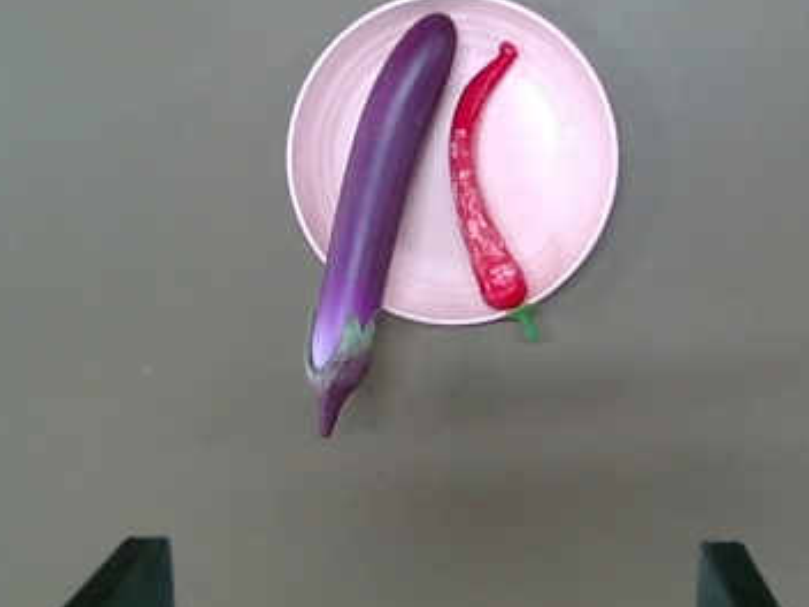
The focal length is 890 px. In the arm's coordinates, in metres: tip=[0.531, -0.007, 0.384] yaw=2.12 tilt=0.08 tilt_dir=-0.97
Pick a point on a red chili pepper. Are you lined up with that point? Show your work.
Red chili pepper: at (499, 277)
Where the gripper would land: (529, 269)
Error right in the picture ≈ -0.016 m
Error up in the picture ≈ -0.001 m
Picture right, in the arm's axes = (cos(yaw), sin(yaw)) = (cos(2.12), sin(2.12)) = (-0.522, 0.853)
Picture up, in the arm's axes = (-sin(yaw), cos(yaw)) = (-0.853, -0.522)
Move = error right * picture right + error up * picture up = -0.016 * (-0.522, 0.853) + (-0.001) * (-0.853, -0.522) = (0.009, -0.013) m
Target = tip + move = (0.531, -0.007) + (0.009, -0.013) = (0.540, -0.020) m
Length of the move = sqrt(0.009^2 + (-0.013)^2) = 0.016 m
Lined up (within 0.02 m)? 0.016 < 0.02, so yes
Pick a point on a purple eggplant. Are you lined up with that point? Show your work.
Purple eggplant: at (403, 100)
Where the gripper would land: (529, 269)
Error right in the picture ≈ -0.070 m
Error up in the picture ≈ 0.102 m
Picture right, in the arm's axes = (cos(yaw), sin(yaw)) = (cos(2.12), sin(2.12)) = (-0.522, 0.853)
Picture up, in the arm's axes = (-sin(yaw), cos(yaw)) = (-0.853, -0.522)
Move = error right * picture right + error up * picture up = -0.070 * (-0.522, 0.853) + 0.102 * (-0.853, -0.522) = (-0.050, -0.113) m
Target = tip + move = (0.531, -0.007) + (-0.050, -0.113) = (0.481, -0.120) m
Length of the move = sqrt((-0.050)^2 + (-0.113)^2) = 0.124 m
Lined up (within 0.02 m)? 0.124 >= 0.02, so no
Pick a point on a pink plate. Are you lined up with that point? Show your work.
Pink plate: at (545, 139)
Where the gripper would land: (529, 269)
Error right in the picture ≈ 0.010 m
Error up in the picture ≈ 0.078 m
Picture right, in the arm's axes = (cos(yaw), sin(yaw)) = (cos(2.12), sin(2.12)) = (-0.522, 0.853)
Picture up, in the arm's axes = (-sin(yaw), cos(yaw)) = (-0.853, -0.522)
Move = error right * picture right + error up * picture up = 0.010 * (-0.522, 0.853) + 0.078 * (-0.853, -0.522) = (-0.072, -0.032) m
Target = tip + move = (0.531, -0.007) + (-0.072, -0.032) = (0.459, -0.039) m
Length of the move = sqrt((-0.072)^2 + (-0.032)^2) = 0.079 m
Lined up (within 0.02 m)? 0.079 >= 0.02, so no
